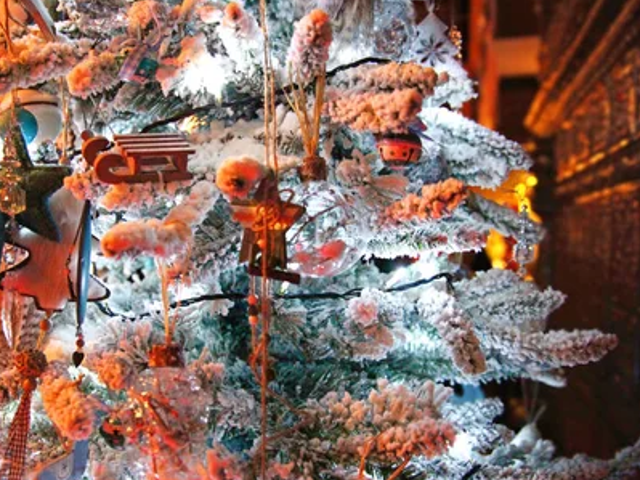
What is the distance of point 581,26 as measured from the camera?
2.53 m

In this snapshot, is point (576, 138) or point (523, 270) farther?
point (576, 138)

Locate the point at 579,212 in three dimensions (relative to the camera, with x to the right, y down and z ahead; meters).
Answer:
(1.06, -0.11, 2.94)

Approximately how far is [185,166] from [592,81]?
2273 mm

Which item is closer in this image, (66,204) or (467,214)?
(66,204)

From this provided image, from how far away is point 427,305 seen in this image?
0.78 m

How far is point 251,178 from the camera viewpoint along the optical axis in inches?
22.8

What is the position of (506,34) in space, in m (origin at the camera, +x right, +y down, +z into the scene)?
(1.46, -1.62, 5.68)

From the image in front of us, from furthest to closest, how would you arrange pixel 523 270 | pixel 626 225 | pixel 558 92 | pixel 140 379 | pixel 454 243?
1. pixel 558 92
2. pixel 626 225
3. pixel 523 270
4. pixel 454 243
5. pixel 140 379

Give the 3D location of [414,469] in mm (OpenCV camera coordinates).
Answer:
(89, 217, 650)

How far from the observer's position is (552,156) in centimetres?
377

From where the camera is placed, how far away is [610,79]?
7.45 feet

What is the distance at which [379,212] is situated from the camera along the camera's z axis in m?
0.69

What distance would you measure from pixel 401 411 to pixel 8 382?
0.37m

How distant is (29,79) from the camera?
0.64 meters

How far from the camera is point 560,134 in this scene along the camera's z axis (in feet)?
11.5

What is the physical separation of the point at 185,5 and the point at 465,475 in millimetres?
599

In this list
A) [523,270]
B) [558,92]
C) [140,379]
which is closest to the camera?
[140,379]

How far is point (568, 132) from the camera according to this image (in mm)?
3236

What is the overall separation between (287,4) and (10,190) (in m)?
0.38

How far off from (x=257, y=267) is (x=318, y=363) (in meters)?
0.27

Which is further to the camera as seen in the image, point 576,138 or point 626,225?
point 576,138

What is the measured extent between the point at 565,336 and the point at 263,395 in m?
0.40
